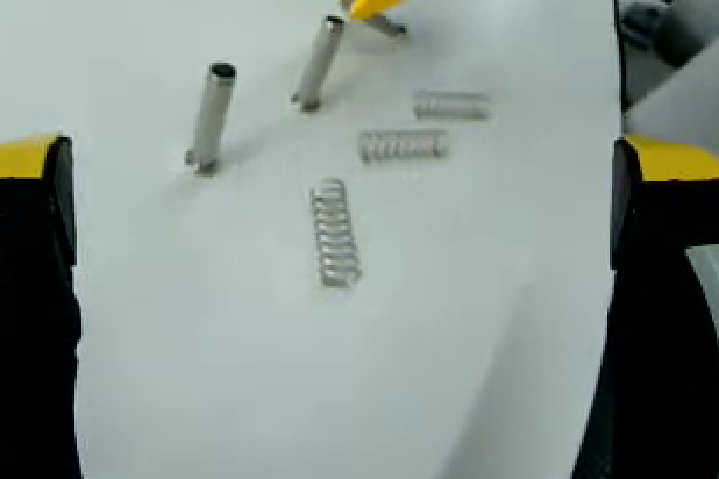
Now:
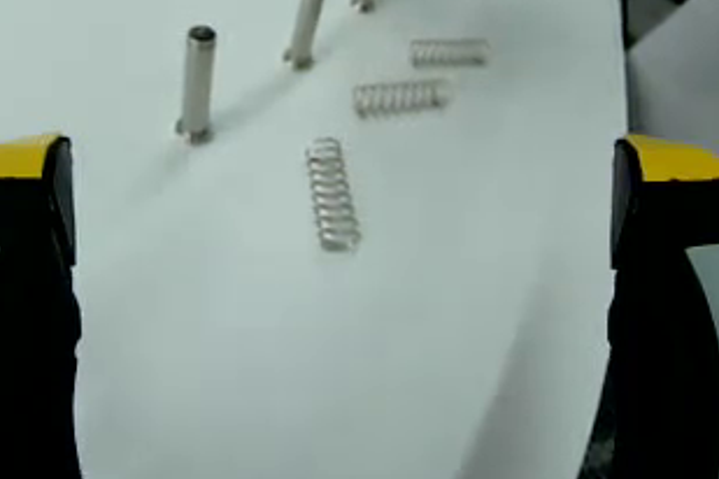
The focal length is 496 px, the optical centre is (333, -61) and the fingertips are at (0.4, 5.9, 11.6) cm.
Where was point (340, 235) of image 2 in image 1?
[340, 272]
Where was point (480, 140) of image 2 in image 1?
[477, 190]
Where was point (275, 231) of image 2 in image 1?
[277, 266]
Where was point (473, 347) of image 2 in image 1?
[461, 382]
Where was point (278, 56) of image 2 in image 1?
[287, 98]
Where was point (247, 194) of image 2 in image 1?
[252, 227]
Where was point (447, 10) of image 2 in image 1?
[450, 63]
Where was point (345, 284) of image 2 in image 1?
[343, 319]
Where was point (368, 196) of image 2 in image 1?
[370, 236]
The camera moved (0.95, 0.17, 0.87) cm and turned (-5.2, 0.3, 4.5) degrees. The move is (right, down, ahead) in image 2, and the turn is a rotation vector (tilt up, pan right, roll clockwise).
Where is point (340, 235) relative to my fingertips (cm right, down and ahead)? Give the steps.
In image 1: (340, 272)
Lens distortion: too large to triangulate
Estimated depth: about 17.4 cm
Right of the camera: about 0.3 cm
Down from the camera: about 11.9 cm
From the fingertips = (right, down, depth) - fingertips = (0.3, 11.9, 17.4) - (0.4, 5.9, 11.6) = (-0.1, 6.0, 5.8) cm
Between the fingers? no
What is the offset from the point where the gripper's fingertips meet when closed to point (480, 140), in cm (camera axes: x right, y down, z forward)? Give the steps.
In image 1: (477, 190)
Lens distortion: too large to triangulate
Estimated depth: about 24.3 cm
Right of the camera: about 7.9 cm
Down from the camera: about 10.9 cm
From the fingertips = (right, down, depth) - fingertips = (7.9, 10.9, 24.3) - (0.4, 5.9, 11.6) = (7.5, 5.0, 12.7) cm
Between the fingers? no
